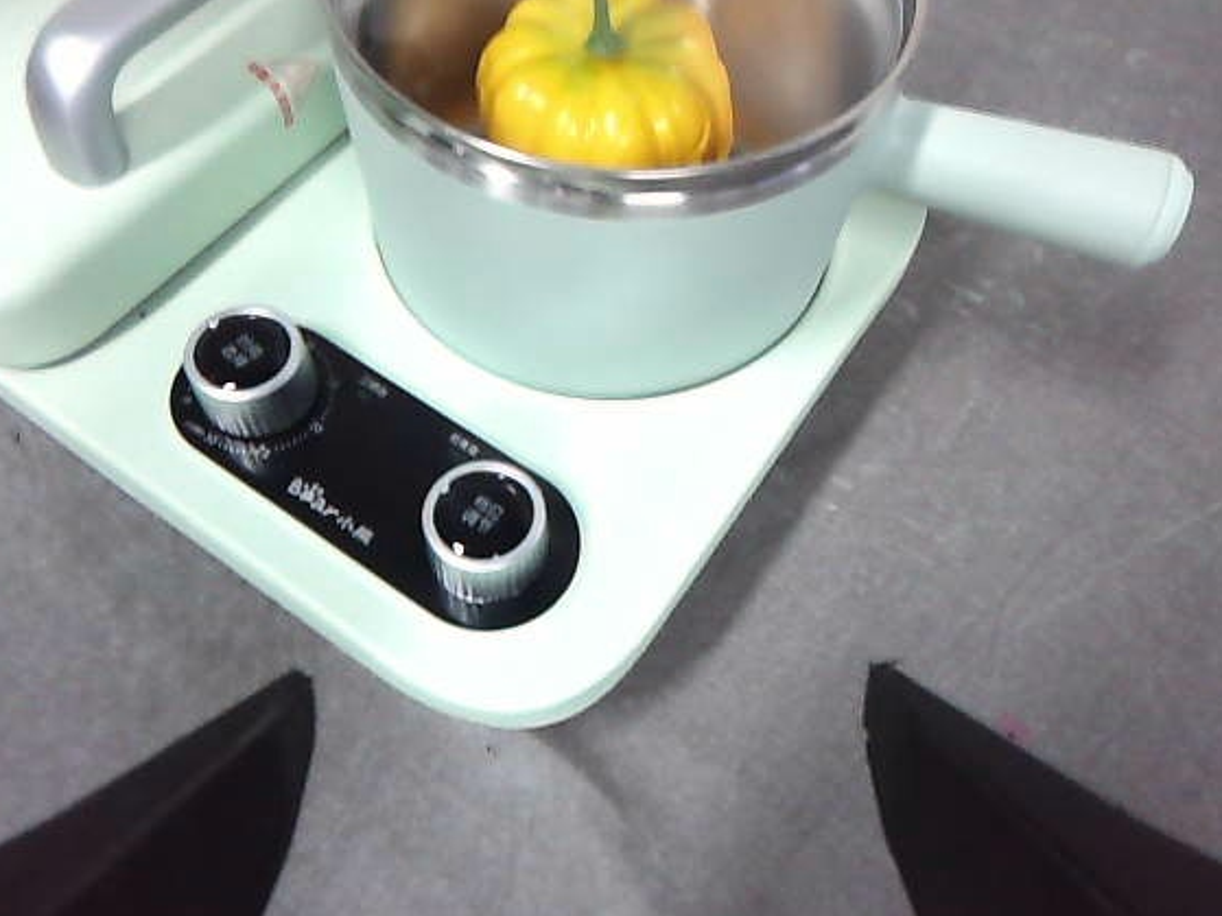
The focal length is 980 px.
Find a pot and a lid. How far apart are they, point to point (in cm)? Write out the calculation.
Pot: pixel (606, 283), depth ~ 25.3 cm
Lid: pixel (14, 261), depth ~ 27.5 cm
Gap in the image plane ~ 16.4 cm
Depth gap = 27.5 - 25.3 = 2.2 cm
Distance = sqrt(gap in the image plane**2 + depth gap**2) = sqrt(16.4**2 + 2.2**2) = 16.5 cm
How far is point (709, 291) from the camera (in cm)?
26.4
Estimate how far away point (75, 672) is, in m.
0.307
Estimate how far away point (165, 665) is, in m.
0.310
